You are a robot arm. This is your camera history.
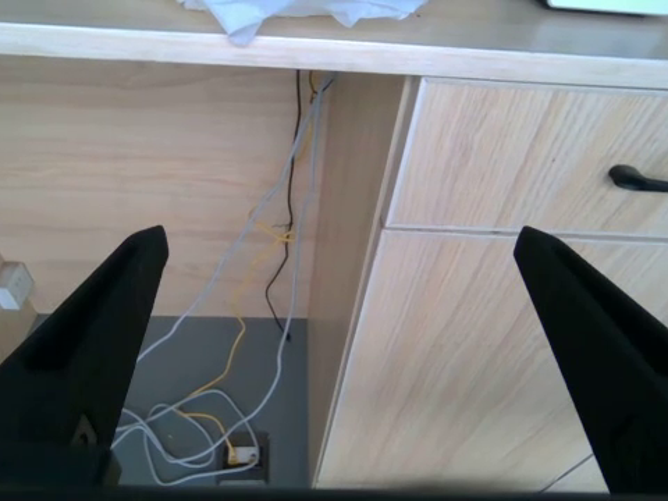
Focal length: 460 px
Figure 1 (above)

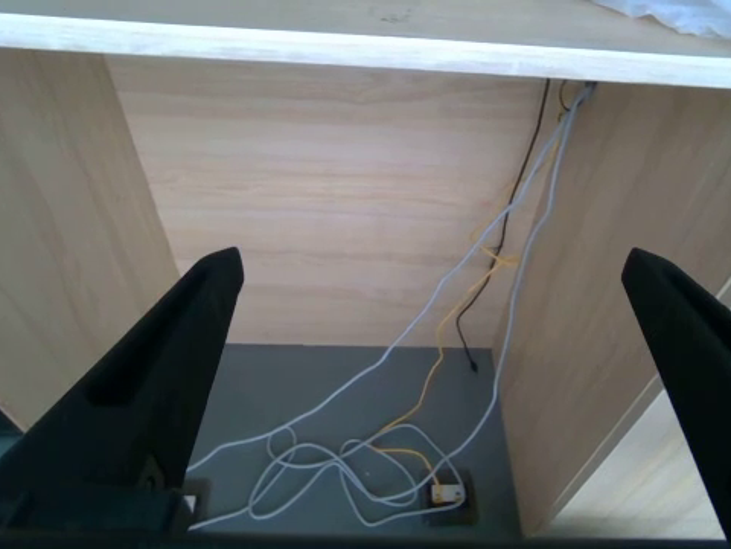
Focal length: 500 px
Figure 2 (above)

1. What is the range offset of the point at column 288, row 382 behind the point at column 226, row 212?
224mm
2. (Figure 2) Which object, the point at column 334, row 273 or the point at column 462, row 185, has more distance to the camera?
the point at column 334, row 273
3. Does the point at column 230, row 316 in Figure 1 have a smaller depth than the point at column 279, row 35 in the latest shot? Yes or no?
no
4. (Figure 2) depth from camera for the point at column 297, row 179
974mm
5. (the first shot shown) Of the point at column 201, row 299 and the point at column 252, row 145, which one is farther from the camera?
the point at column 201, row 299
